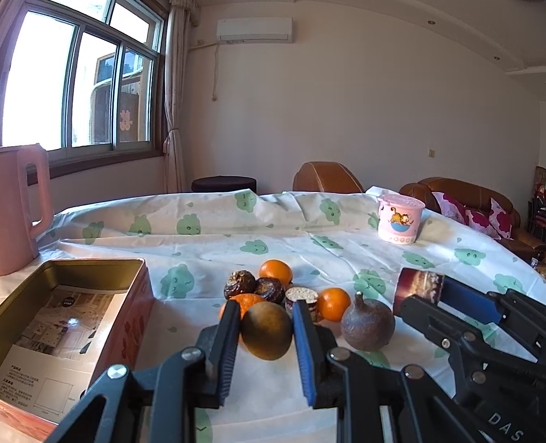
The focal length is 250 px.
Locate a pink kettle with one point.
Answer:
(10,211)

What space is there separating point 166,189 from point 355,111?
2.10 m

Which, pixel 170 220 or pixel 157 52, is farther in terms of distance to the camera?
pixel 157 52

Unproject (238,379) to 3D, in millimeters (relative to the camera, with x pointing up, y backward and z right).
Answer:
(-115, -154, -25)

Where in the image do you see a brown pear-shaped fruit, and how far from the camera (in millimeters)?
(368, 324), 173 millimeters

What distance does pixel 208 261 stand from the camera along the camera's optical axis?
0.32 metres

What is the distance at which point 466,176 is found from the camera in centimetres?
244.7

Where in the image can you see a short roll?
[301, 297]

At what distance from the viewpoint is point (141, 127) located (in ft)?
6.50

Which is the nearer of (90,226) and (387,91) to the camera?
(90,226)

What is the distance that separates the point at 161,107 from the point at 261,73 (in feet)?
3.53

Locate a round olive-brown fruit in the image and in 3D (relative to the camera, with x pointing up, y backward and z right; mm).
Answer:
(267, 336), at (-52, -103, -2)

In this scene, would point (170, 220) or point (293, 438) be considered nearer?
point (293, 438)

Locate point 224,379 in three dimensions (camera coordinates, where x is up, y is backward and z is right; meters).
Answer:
(-0.052, -0.068, -0.016)

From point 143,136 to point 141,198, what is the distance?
198.9 centimetres

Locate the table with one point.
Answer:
(232, 227)

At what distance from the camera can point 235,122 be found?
2.42 meters

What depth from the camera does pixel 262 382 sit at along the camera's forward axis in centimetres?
15.3

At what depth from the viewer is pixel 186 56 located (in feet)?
7.18

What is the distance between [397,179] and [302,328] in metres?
2.86

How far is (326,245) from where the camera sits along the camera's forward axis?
1.347 feet

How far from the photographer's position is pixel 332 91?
2.29m

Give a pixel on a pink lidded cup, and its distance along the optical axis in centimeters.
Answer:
(400,223), 43.5 centimeters
